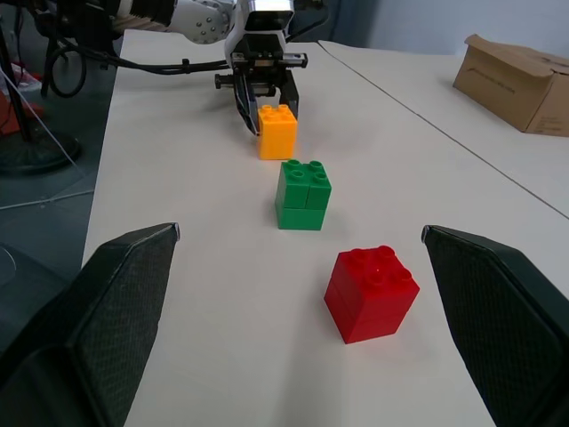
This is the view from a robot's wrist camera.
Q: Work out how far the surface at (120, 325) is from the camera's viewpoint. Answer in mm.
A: 64 mm.
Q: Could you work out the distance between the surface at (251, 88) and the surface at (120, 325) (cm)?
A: 30.2 cm.
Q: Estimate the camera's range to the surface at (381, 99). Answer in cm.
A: 49.6 cm.
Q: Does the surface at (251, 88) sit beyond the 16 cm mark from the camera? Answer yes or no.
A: Yes.
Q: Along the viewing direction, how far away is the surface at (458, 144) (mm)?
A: 406 mm.
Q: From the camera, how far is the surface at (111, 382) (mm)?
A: 61 mm.
